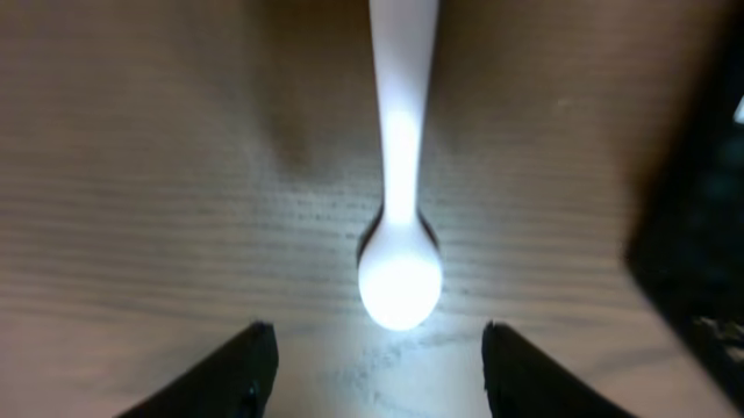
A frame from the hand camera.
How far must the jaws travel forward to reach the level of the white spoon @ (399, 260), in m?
0.050
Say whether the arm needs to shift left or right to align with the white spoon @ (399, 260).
right
